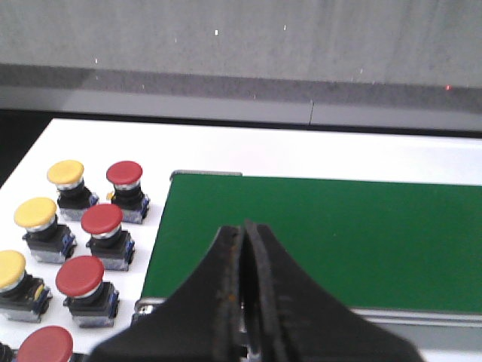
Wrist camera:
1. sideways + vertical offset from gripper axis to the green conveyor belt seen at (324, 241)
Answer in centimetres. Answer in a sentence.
Go 8.2 cm right and 11.9 cm down.
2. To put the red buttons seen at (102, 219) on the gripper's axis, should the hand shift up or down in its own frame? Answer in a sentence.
It's down.
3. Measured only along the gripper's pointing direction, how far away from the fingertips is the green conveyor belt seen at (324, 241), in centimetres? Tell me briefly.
Still 20.6 cm.
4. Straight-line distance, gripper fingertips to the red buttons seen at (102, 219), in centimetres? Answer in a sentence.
The gap is 27.4 cm.
